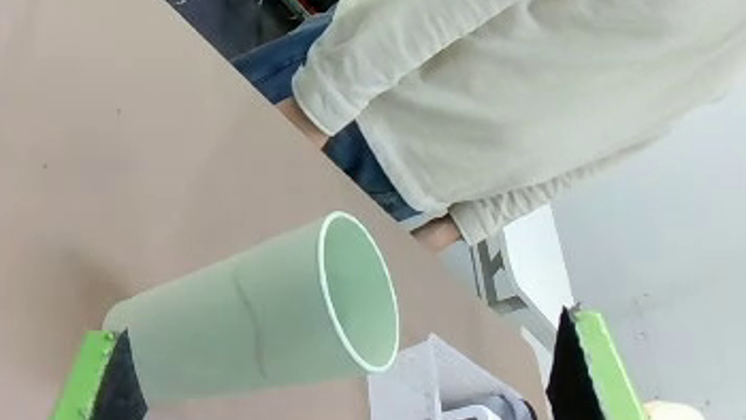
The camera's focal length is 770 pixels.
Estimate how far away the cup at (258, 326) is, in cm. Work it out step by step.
Real size ≈ 7.5 cm
Edges: (230, 257), (283, 384)
Apparent size = √((283 - 230)² + (384 - 257)²) = 138 px
Distance = focal length × real size / apparent size = 770 × 7.5 / 138 = 41.8 cm
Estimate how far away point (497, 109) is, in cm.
87.1
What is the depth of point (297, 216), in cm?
71.7
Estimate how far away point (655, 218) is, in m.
3.47
